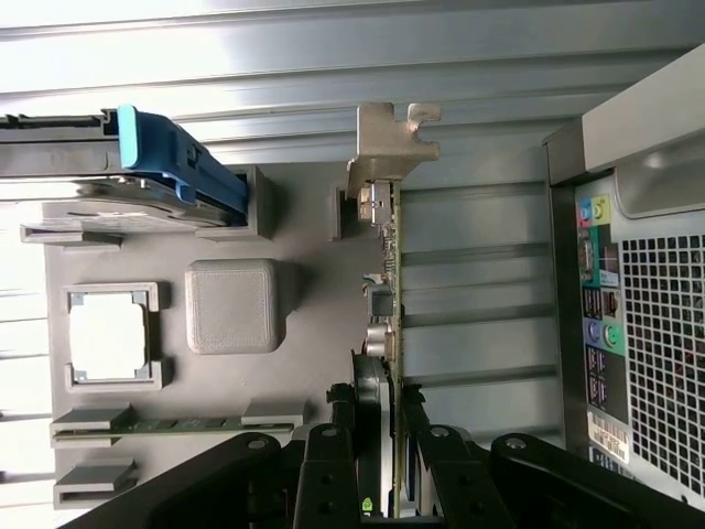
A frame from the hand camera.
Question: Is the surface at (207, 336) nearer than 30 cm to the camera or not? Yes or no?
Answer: Yes.

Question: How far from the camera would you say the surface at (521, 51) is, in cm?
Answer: 27.5 cm from the camera.

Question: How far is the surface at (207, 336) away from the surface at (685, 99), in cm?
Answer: Estimated: 18.6 cm.

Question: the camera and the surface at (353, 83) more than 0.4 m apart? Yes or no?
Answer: No.

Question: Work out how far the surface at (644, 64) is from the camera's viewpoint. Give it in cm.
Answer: It's roughly 27.5 cm from the lens.

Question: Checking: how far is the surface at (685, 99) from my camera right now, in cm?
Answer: It's about 15.6 cm away.

